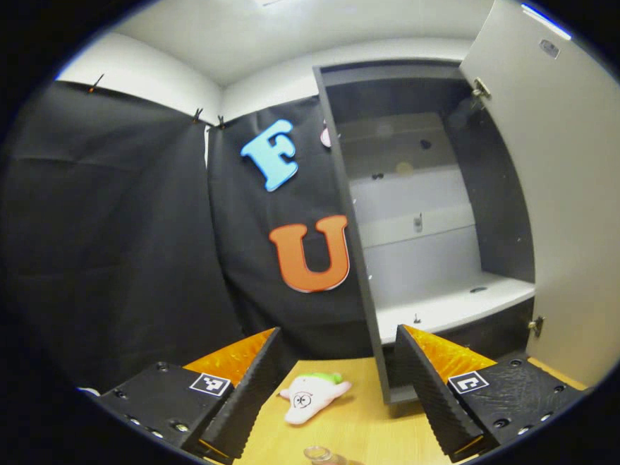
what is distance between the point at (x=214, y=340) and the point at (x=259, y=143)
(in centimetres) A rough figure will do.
93

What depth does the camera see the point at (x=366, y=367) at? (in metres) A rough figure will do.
0.64

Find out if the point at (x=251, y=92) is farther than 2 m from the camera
No.

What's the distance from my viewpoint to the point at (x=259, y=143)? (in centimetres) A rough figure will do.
91

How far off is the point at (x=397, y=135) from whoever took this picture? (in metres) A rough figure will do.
0.59

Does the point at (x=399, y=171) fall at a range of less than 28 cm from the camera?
No.

